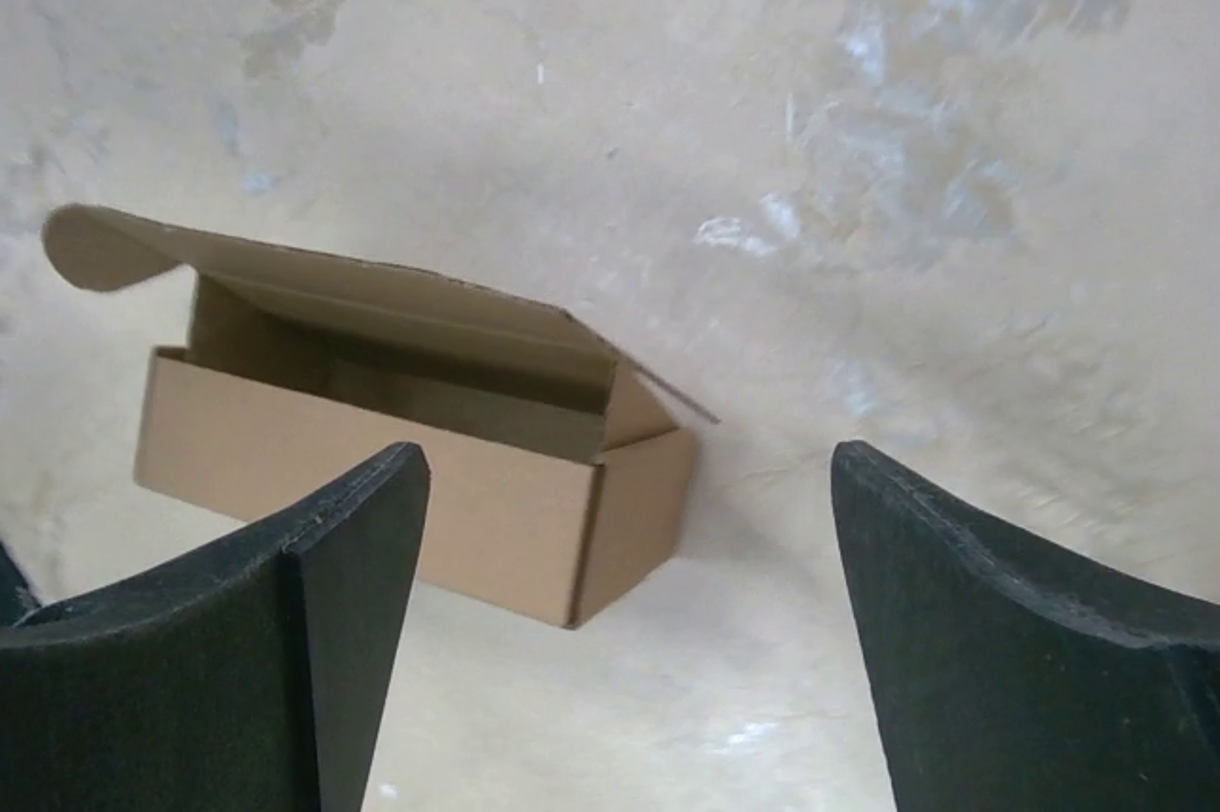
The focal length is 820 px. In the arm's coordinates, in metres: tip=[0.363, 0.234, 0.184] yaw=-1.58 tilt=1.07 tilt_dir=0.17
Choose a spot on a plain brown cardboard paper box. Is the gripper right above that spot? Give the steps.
Plain brown cardboard paper box: pixel (561, 546)
Going straight down, the gripper lands at: (778, 474)
Error right in the picture ~ -0.048 m
Error up in the picture ~ -0.021 m
Picture right, in the arm's axes = (cos(yaw), sin(yaw)) = (cos(-1.58), sin(-1.58)) = (-0.009, -1.000)
Picture up, in the arm's axes = (-sin(yaw), cos(yaw)) = (1.000, -0.009)
Move = error right * picture right + error up * picture up = -0.048 * (-0.009, -1.000) + (-0.021) * (1.000, -0.009) = (-0.021, 0.048) m
Goal = tip + move = (0.363, 0.234) + (-0.021, 0.048) = (0.342, 0.282) m
Length of the move = sqrt((-0.021)**2 + 0.048**2) = 0.052 m
Lined up (within 0.02 m)? 0.052 >= 0.02, so no
